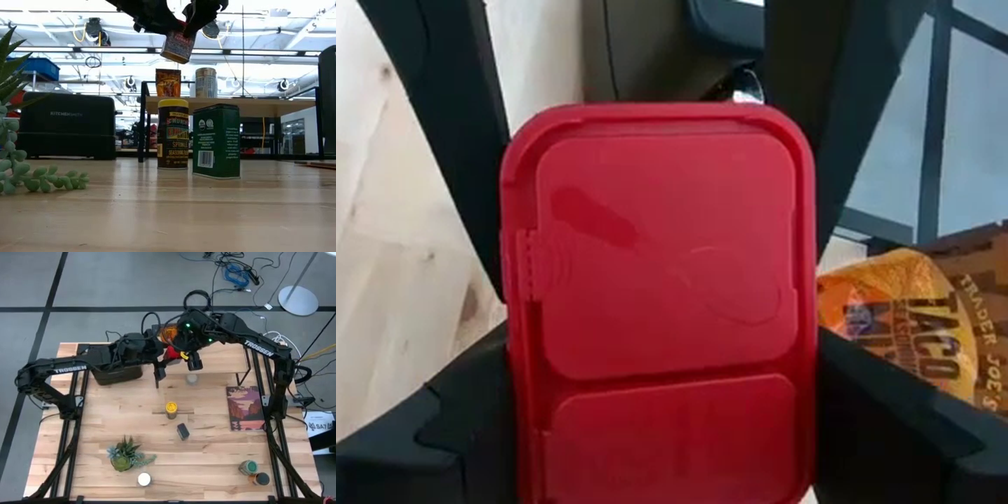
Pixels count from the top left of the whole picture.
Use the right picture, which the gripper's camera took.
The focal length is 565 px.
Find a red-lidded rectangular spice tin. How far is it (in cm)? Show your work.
Location: (659, 320)
Edge pixels: (508, 329), (815, 322)
Apparent size = sqrt((815 - 508)**2 + (329 - 322)**2) = 307 px
True size ~ 4.6 cm
Distance from the camera = focal length * true size / apparent size = 565 * 4.6 / 307 = 8.5 cm
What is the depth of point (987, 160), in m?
1.651
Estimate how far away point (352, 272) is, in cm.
36.6
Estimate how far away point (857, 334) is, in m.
0.254
